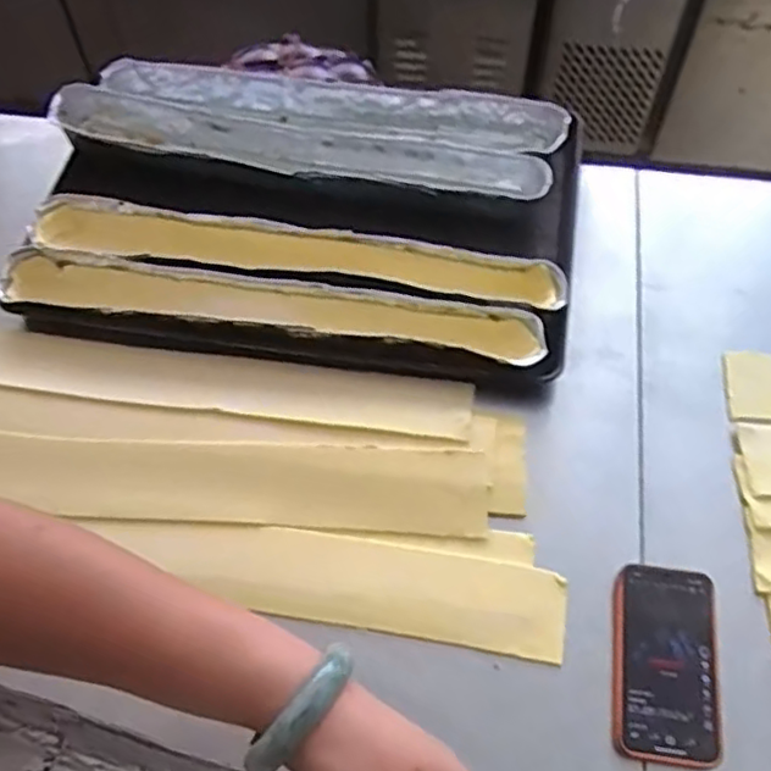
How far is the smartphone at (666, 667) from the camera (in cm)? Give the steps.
Edges: (664, 567), (664, 765)
Real size parallel to the image plane ≈ 16.7 cm
Apparent size = 765 − 567 = 198 px
Focal length ≈ 750 px
Distance from the camera = focal length × real size / apparent size = 750 × 16.7 / 198 = 63.3 cm
